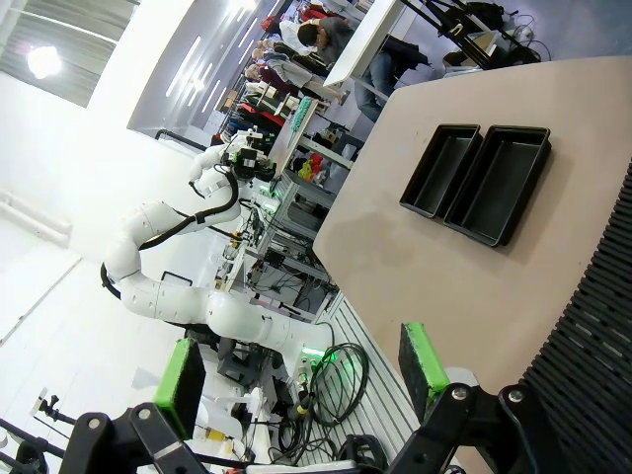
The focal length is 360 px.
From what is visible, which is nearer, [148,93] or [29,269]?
[29,269]

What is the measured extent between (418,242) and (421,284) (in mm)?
93

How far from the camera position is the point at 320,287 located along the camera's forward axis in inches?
136.75

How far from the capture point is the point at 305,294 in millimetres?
3603

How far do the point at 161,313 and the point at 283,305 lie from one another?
2438mm

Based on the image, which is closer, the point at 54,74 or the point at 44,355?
the point at 44,355

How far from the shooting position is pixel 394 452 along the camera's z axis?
25.80 inches

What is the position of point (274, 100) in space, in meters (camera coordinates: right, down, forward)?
(-0.518, -1.684, 3.883)

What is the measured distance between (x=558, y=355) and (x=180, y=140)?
5.075 m

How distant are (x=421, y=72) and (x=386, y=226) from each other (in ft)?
9.764

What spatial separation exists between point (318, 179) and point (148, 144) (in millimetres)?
2276

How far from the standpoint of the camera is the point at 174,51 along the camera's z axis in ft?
13.298

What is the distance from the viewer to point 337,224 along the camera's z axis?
105.1cm

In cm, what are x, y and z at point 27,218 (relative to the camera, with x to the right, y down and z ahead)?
(-410.5, -37.4, 381.5)

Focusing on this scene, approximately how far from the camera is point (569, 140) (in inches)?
15.57

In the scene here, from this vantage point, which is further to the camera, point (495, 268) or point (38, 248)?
point (38, 248)

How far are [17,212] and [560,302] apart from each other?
5694mm

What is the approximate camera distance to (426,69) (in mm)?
3045

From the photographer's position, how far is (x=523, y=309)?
383 mm

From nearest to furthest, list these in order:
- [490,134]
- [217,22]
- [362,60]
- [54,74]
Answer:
[490,134] → [362,60] → [54,74] → [217,22]

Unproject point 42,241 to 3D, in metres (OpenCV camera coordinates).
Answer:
(-3.830, -0.054, 3.907)

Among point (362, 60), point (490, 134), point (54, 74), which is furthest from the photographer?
point (54, 74)

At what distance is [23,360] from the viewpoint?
87.19 inches
